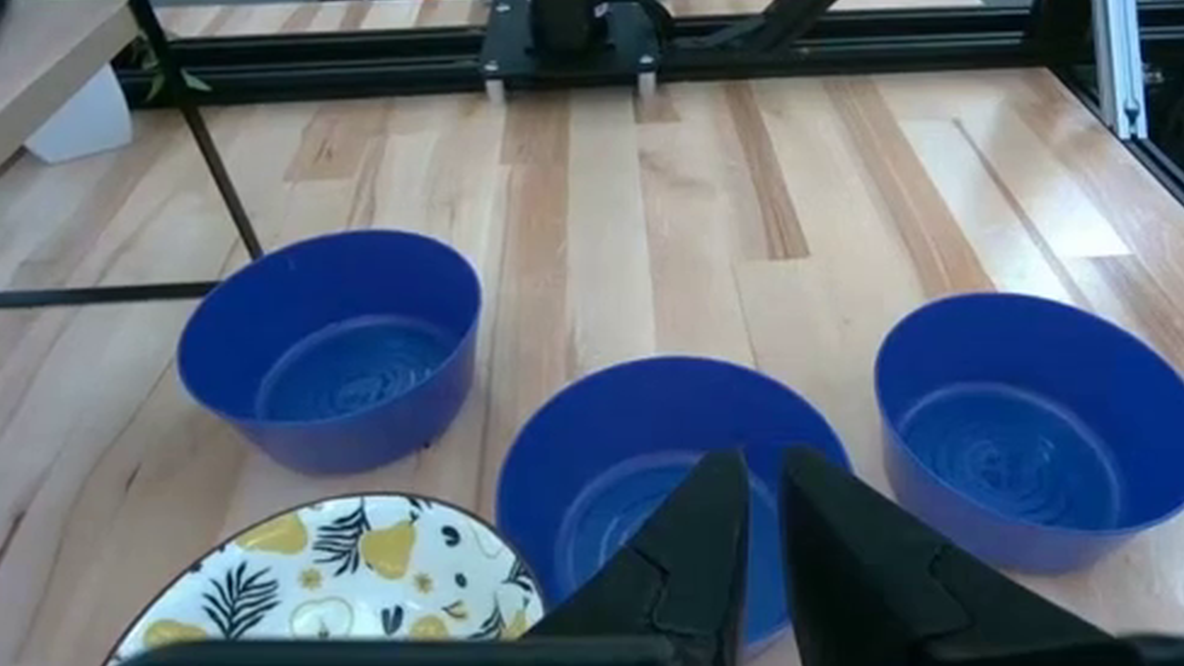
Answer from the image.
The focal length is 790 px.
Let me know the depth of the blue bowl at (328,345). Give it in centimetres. I'd say 38.7cm.
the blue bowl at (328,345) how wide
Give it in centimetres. Best guess: 11.9cm.
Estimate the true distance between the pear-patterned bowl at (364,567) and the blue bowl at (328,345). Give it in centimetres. About 16.2cm.
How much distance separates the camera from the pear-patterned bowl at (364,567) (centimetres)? The camera is 26.2cm from the pear-patterned bowl at (364,567).
